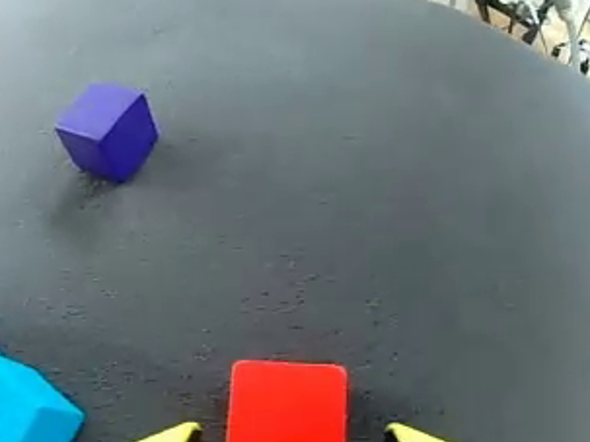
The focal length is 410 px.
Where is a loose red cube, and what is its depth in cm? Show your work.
Position in the image: (287, 419)
Edge pixels: (226, 416), (347, 423)
Span in pixels = sqrt((347 - 226)^2 + (423 - 416)^2) = 121 px
Actual span ≈ 3.1 cm
Distance from the camera = focal length * actual span / span in pixels = 410 * 3.1 / 121 = 10.5 cm
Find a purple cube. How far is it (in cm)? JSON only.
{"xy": [110, 131], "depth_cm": 14.4}
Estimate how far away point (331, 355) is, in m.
0.138
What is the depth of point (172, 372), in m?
0.135
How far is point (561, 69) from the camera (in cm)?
21.6
